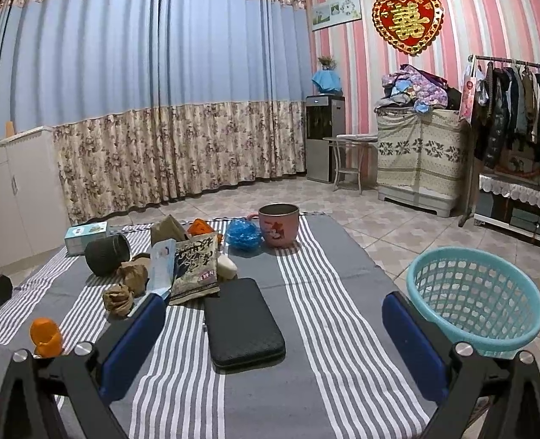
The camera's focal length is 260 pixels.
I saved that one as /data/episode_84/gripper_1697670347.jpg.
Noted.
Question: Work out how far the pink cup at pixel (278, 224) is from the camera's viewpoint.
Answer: 0.48 m

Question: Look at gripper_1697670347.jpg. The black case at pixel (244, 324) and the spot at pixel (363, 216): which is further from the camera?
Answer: The spot at pixel (363, 216)

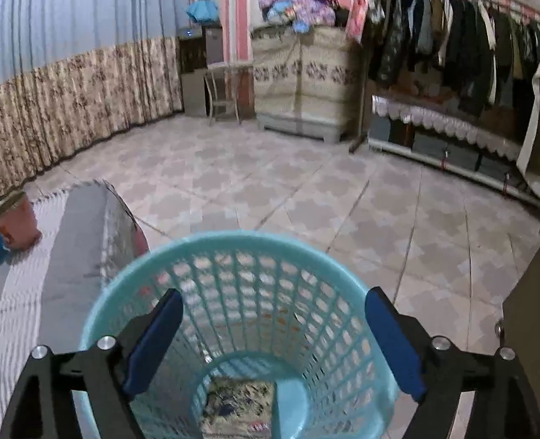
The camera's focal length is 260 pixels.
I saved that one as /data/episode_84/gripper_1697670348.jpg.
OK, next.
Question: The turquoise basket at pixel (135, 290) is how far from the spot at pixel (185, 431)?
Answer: 0.18 m

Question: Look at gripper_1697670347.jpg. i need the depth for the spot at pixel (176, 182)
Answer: 2.49 m

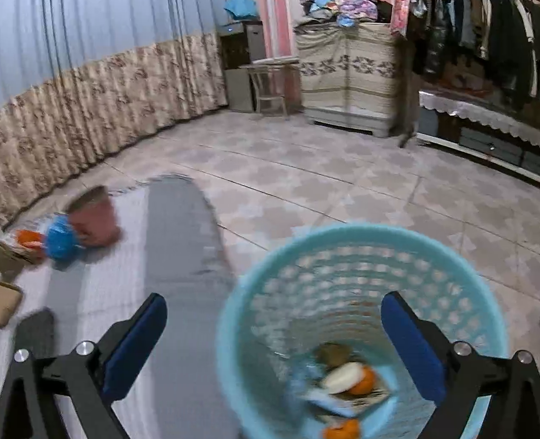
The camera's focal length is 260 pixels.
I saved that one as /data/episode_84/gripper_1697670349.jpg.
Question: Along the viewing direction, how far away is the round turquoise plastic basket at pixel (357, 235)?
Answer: 0.27 m

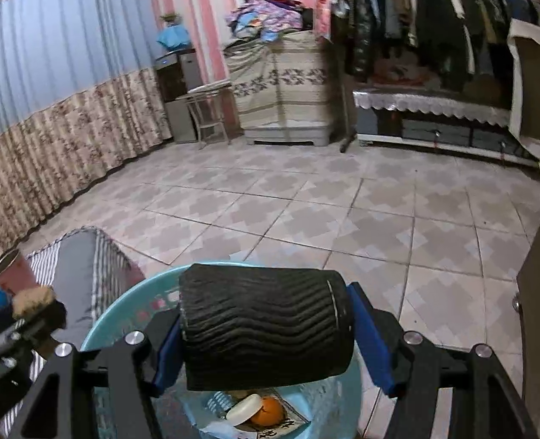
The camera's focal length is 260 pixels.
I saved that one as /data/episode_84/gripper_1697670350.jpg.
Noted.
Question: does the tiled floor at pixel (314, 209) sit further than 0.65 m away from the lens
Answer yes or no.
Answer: Yes

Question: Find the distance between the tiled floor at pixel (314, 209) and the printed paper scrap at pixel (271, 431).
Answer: 1.03 m

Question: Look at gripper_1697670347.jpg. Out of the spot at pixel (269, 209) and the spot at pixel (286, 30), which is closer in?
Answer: The spot at pixel (269, 209)

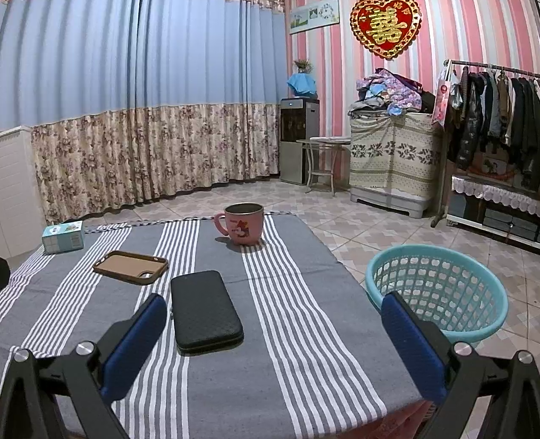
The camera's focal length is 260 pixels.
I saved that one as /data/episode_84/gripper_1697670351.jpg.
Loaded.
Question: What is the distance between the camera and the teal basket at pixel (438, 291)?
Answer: 0.44 m

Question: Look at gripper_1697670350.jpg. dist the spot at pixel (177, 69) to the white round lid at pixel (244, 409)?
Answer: 2.84 m

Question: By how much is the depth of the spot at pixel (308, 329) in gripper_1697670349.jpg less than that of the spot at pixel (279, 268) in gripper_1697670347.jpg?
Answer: 0.09 m

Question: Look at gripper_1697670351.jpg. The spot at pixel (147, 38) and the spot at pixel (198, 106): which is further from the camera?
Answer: The spot at pixel (198, 106)

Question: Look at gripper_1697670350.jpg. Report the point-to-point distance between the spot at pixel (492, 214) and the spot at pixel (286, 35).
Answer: 1.65 m

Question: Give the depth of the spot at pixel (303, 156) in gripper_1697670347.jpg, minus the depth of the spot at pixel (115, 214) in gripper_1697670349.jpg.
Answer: 2.90 m

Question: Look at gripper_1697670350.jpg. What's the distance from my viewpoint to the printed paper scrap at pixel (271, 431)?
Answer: 0.27 m

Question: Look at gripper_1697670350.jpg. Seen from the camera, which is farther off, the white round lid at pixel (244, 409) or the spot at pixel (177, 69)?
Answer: The spot at pixel (177, 69)

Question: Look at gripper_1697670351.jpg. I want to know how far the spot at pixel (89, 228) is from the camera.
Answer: 0.60 m

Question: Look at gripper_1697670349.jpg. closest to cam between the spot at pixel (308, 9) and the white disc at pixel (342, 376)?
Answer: The white disc at pixel (342, 376)

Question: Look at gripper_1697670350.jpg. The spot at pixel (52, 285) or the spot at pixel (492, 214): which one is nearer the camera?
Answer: The spot at pixel (52, 285)

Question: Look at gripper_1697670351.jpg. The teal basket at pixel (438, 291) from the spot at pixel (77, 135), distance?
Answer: 2.60 m

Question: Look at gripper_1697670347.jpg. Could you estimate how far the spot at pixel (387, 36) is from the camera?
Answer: 2.07 m

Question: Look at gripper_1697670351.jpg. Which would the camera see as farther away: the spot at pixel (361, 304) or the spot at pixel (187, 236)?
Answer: The spot at pixel (187, 236)

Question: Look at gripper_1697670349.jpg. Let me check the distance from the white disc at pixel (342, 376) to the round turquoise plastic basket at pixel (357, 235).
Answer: 0.21 m

